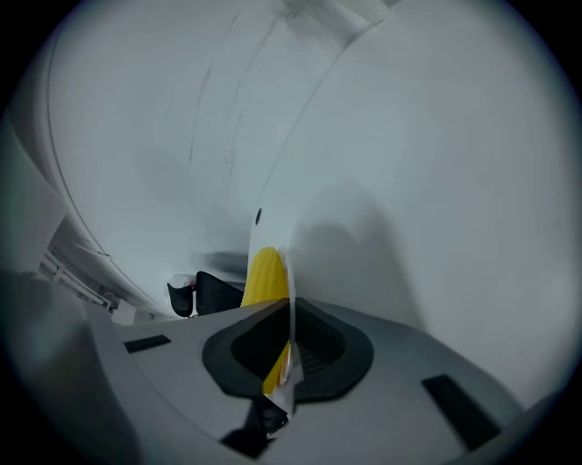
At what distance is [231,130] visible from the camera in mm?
379

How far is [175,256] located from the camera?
2.802 ft

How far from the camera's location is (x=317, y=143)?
212 millimetres

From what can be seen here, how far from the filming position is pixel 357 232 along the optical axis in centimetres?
10.8

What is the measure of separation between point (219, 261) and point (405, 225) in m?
1.096

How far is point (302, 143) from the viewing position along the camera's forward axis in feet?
0.925

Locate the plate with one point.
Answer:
(289, 272)

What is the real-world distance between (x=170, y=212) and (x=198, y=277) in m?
0.483

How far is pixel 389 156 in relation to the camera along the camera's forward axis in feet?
0.296

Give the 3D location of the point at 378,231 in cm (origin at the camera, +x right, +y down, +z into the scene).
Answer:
(6.2, 0.0, 9.1)

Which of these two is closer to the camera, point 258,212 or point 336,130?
point 336,130

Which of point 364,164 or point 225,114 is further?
point 225,114

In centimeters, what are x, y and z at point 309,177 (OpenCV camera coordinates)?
(2.6, -8.5, 21.0)

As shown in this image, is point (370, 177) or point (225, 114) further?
point (225, 114)

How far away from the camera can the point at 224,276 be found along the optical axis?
1.137 metres

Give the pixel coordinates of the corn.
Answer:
(266,278)

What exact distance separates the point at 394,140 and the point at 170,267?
1519 mm

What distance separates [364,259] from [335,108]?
0.811 feet

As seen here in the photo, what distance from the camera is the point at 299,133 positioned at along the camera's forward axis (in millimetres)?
322
